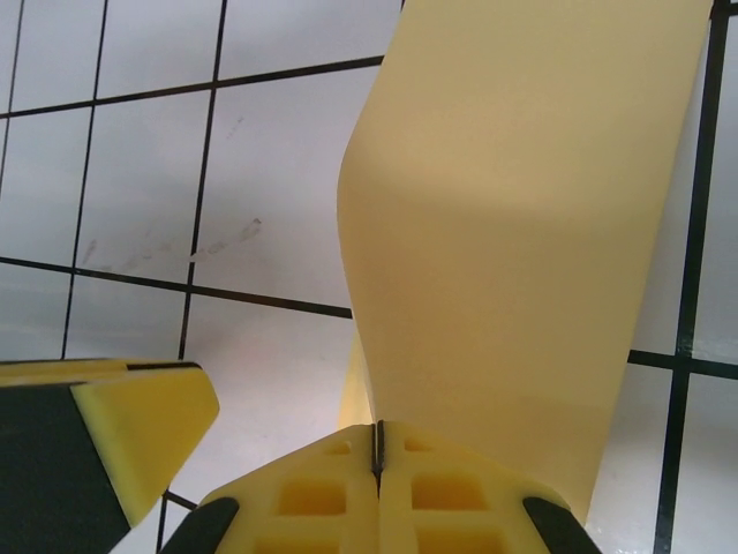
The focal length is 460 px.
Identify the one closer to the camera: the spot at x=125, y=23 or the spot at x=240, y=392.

The spot at x=240, y=392.

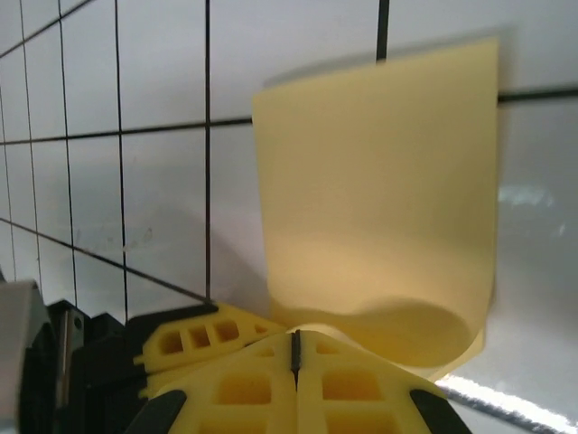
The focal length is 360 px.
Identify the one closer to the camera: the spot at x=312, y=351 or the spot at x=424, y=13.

The spot at x=312, y=351.

